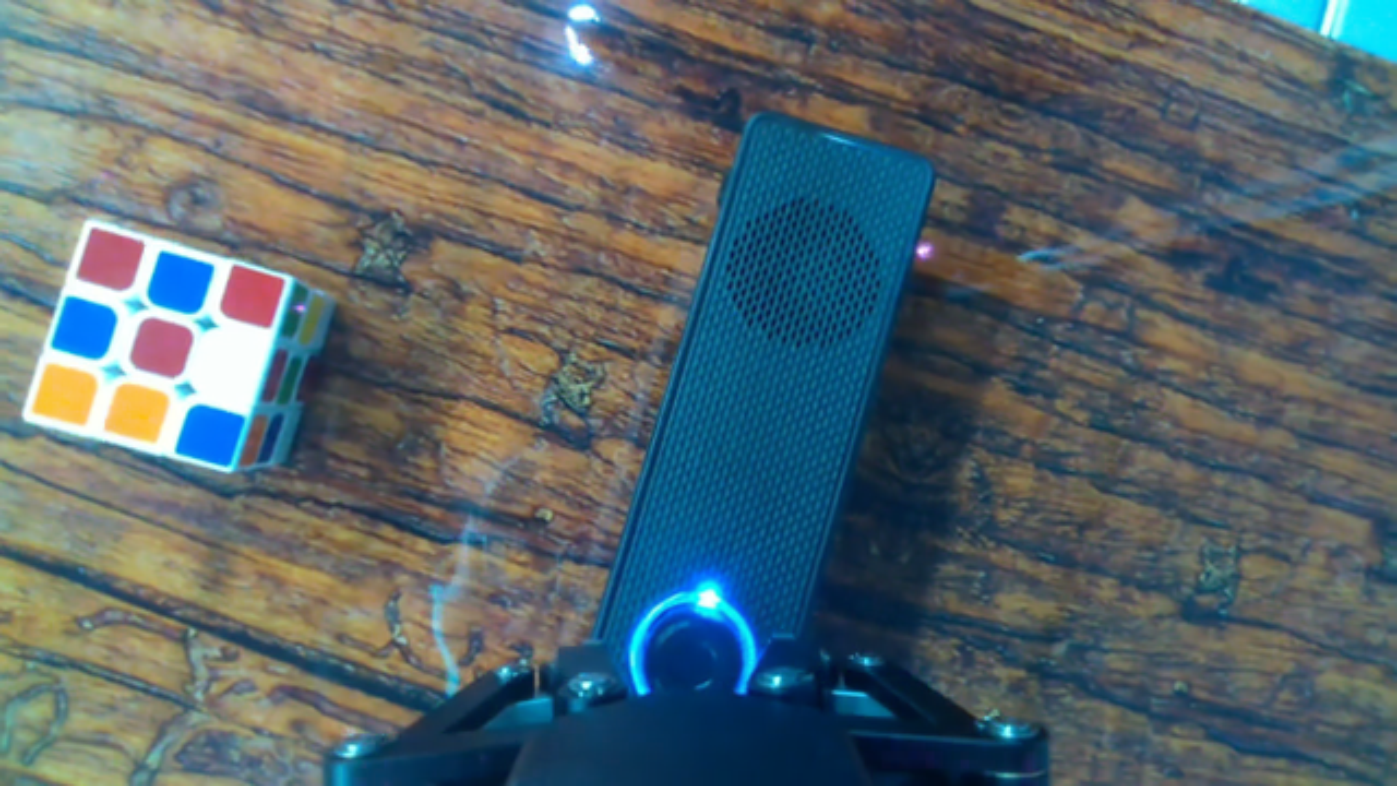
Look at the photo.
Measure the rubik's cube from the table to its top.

around 0.057 meters

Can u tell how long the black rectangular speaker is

around 0.145 meters

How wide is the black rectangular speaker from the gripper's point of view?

around 0.057 meters

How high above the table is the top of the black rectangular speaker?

around 0.063 meters

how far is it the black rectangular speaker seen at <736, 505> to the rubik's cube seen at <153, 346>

around 0.164 meters

